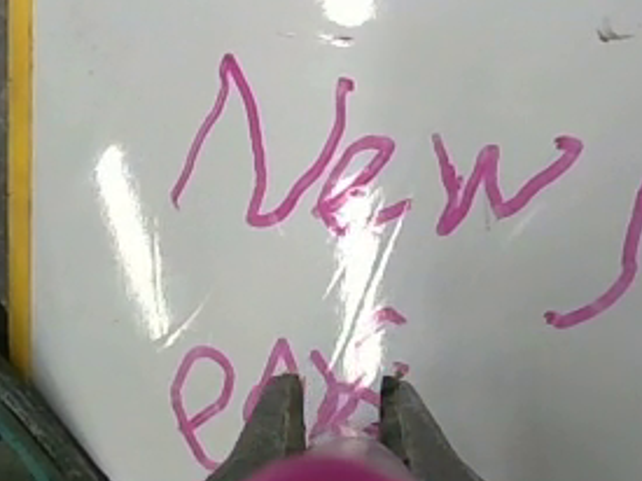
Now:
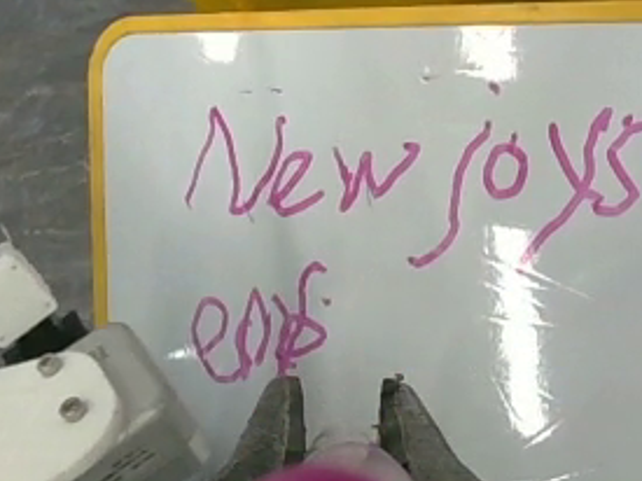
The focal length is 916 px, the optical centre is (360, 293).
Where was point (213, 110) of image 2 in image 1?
[227, 60]
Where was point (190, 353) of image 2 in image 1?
[167, 427]
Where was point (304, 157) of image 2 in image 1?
[381, 146]
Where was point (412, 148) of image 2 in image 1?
[568, 145]
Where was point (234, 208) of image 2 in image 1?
[255, 217]
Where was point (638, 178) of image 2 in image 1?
out of view
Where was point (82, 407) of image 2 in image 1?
out of view
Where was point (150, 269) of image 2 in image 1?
[107, 296]
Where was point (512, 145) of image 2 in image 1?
out of view
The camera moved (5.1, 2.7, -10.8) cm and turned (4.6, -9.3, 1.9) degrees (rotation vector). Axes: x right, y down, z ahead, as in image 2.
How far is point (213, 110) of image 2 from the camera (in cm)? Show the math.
In image 1: (227, 60)
Lens distortion: small
Corrected for the turn = (227, 60) rotated by (-4.6, 9.3, -1.9) degrees = (371, 141)
Shift in x = 371 - 213 = 158 px
Pixels from centre = 371 - 360 = 11 px
Depth = (focal length × move right - pixels from centre × move ahead) / shift = (916 × 5.1 - 11 × (-10.8)) / 158 = (4671.6 - (-118.8)) / 158 = 4790.4 / 158 = 30.3 cm
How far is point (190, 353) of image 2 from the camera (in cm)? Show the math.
In image 1: (167, 427)
Lens distortion: small
Corrected for the turn = (167, 427) rotated by (-4.6, 9.3, -1.9) degrees = (322, 504)
Shift in y = 504 - 353 = 151 px
Pixels from centre = 504 - 293 = 211 px
Depth = (focal length × move down - pixels from centre × move ahead) / shift = (916 × 2.7 - 211 × (-10.8)) / 151 = (2473.2 - (-2278.8)) / 151 = 4752 / 151 = 31.5 cm
